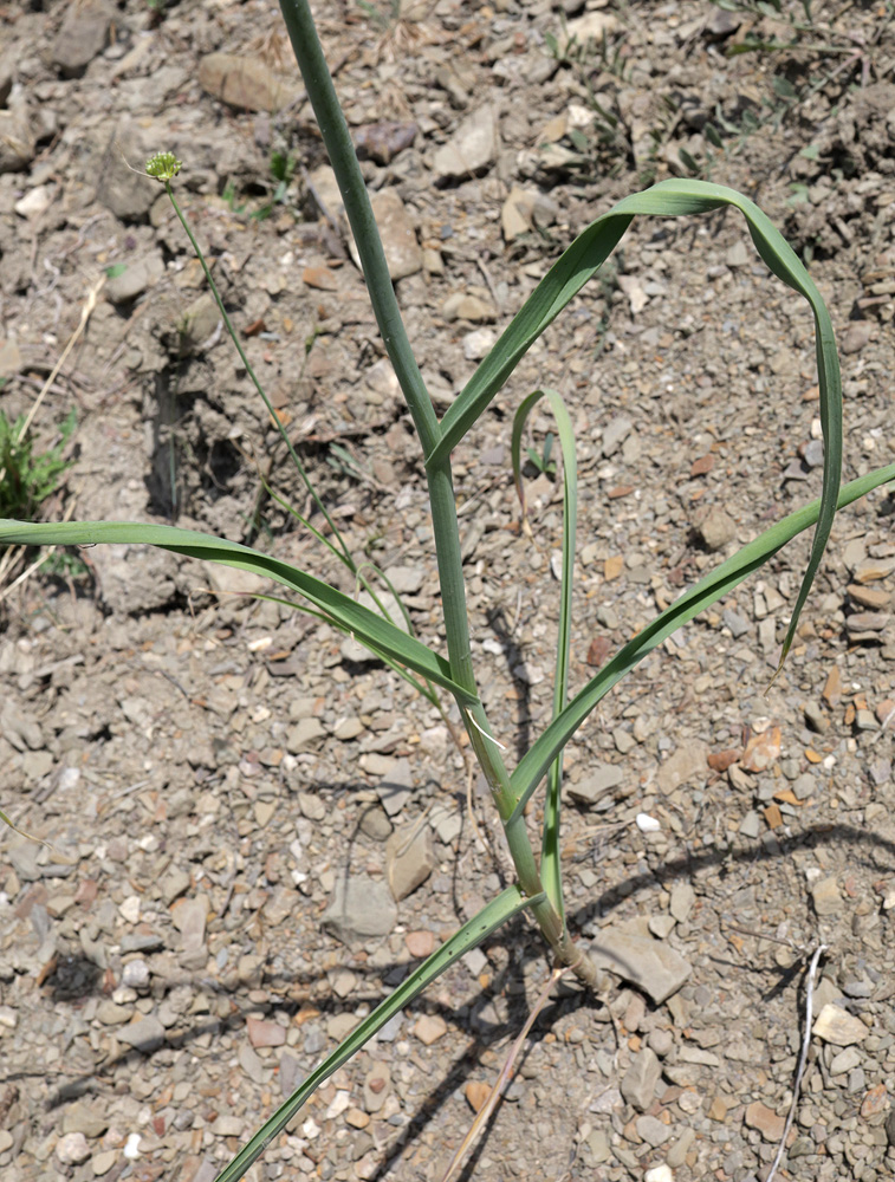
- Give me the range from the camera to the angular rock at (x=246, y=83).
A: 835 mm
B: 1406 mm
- A: 835 mm
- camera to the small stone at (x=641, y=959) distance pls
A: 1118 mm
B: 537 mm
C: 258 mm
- B: 537 mm
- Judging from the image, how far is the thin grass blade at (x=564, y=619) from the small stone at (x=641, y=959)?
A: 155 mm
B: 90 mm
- A: 155 mm
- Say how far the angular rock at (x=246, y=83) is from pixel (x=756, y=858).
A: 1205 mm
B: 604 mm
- B: 604 mm
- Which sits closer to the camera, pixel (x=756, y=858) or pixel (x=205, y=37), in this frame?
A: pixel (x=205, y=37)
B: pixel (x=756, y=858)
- B: pixel (x=756, y=858)
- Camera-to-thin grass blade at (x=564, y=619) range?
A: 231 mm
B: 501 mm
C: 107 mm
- B: 501 mm
